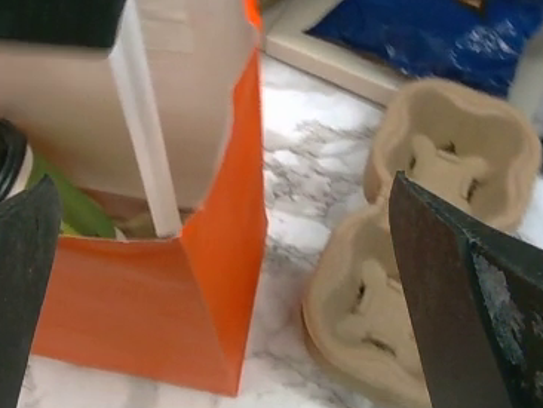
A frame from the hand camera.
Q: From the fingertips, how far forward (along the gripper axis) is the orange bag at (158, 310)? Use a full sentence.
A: The fingertips would come level with the orange bag at (158, 310) after a forward move of 1.1 cm.
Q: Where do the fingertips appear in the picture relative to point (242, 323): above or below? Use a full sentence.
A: The fingertips appear above point (242, 323) in the picture.
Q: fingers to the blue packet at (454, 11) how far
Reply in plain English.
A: Distance from the fingertips to the blue packet at (454, 11): 35.1 cm.
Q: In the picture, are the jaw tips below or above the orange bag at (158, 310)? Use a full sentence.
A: The jaw tips appear above the orange bag at (158, 310) in the picture.
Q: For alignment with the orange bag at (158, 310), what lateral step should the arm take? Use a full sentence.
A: Seen from the wrist camera, the orange bag at (158, 310) is offset from the fingertips by 2.9 cm left.
